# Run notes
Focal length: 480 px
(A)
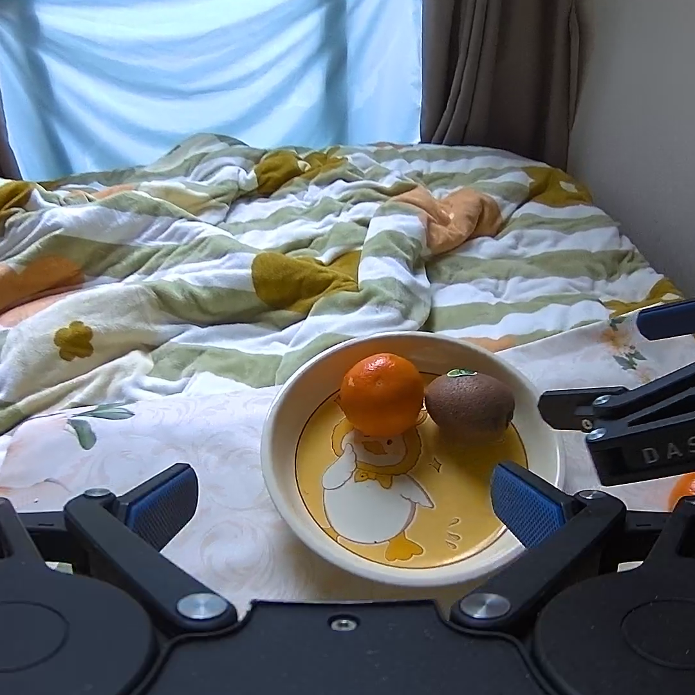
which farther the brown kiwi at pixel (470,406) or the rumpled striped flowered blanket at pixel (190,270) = rumpled striped flowered blanket
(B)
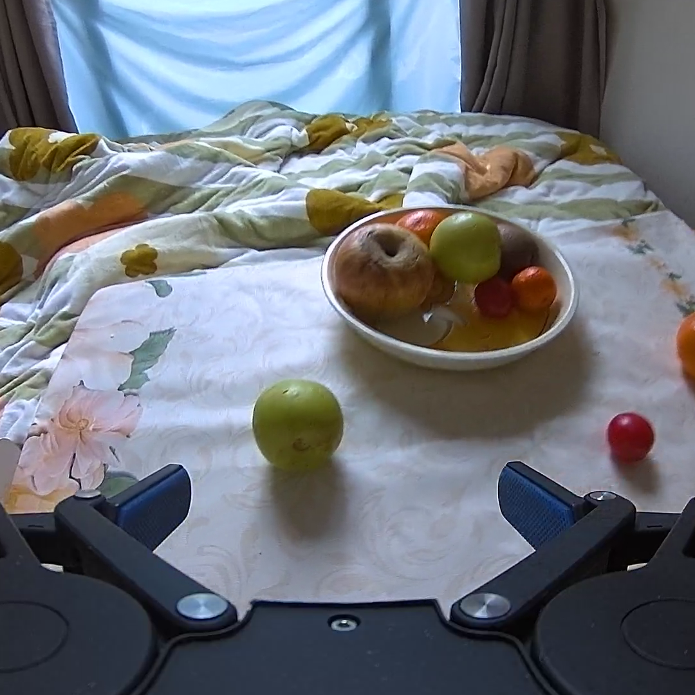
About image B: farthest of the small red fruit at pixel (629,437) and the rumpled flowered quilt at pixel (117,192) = rumpled flowered quilt
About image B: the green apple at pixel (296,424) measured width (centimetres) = 4.9
